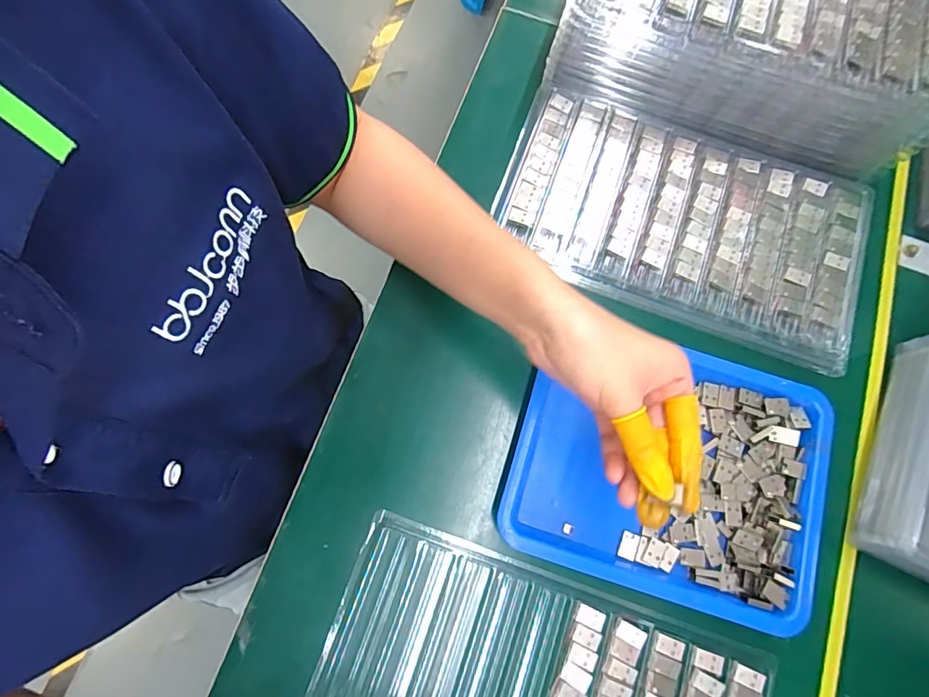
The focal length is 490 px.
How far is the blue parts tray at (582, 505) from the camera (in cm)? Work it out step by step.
Edges: (519, 426), (822, 523)
True size: about 22.7 cm
Apparent size = sqrt((822 - 519)^2 + (523 - 426)^2) = 318 px
Depth = focal length * true size / apparent size = 490 * 22.7 / 318 = 35.0 cm
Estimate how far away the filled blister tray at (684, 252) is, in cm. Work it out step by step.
Edges: (514, 169), (857, 286)
True size: about 29.8 cm
Apparent size = sqrt((857 - 514)^2 + (286 - 169)^2) = 362 px
Depth = focal length * true size / apparent size = 490 * 29.8 / 362 = 40.3 cm
